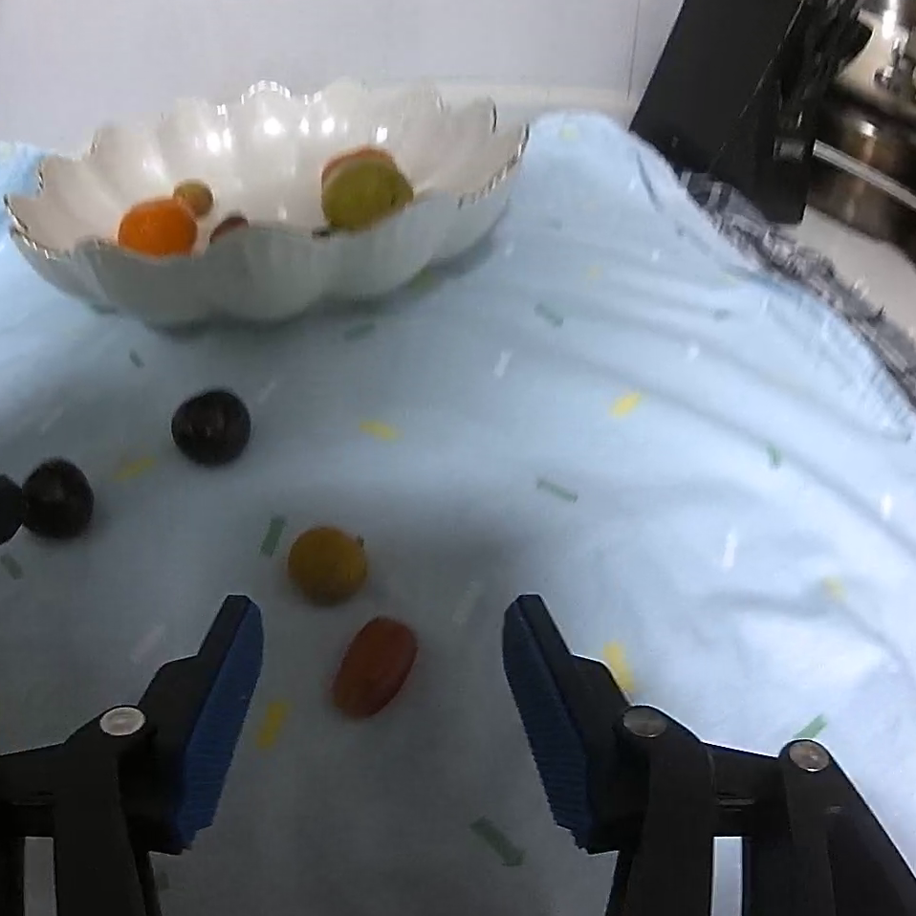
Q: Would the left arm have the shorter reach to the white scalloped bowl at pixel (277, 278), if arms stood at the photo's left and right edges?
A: Yes
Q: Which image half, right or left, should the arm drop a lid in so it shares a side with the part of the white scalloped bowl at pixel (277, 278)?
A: Left
